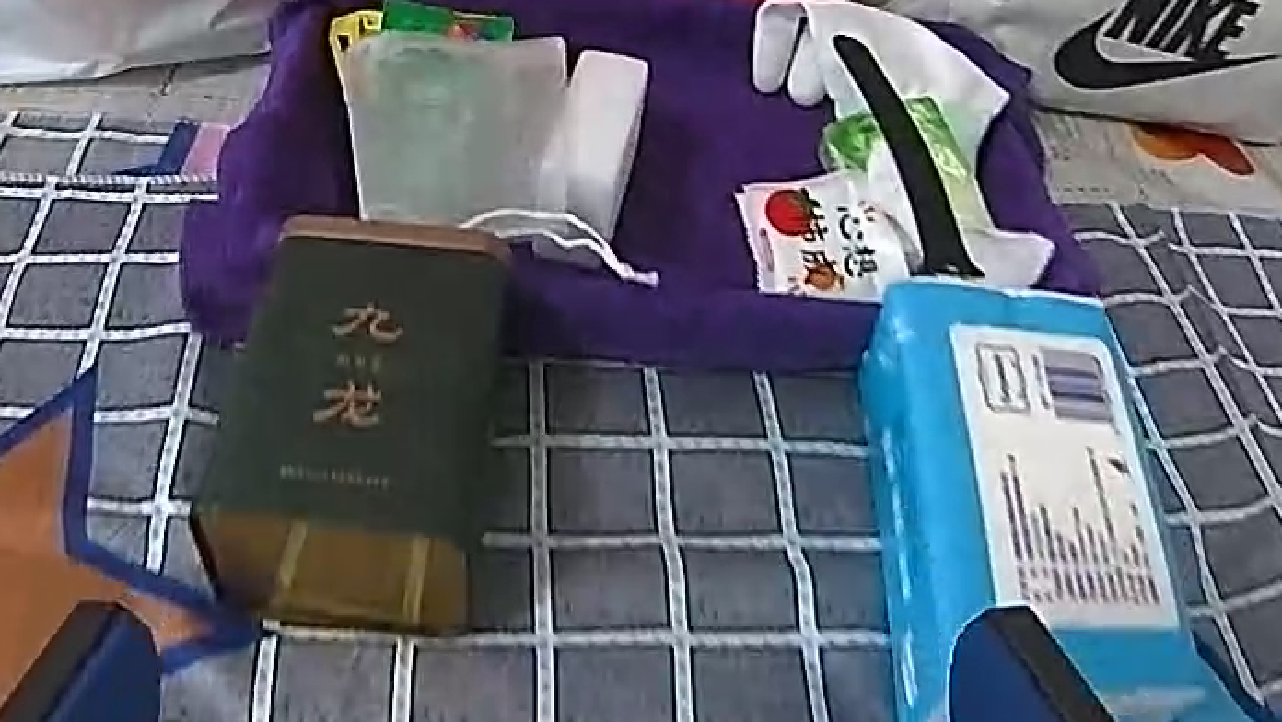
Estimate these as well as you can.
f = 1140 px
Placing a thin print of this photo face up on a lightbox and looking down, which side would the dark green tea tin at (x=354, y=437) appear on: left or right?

left

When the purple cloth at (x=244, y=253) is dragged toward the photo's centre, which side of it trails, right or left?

left

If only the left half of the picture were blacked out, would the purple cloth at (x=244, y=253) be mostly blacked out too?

yes

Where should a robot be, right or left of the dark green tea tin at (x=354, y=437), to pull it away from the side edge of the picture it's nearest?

right

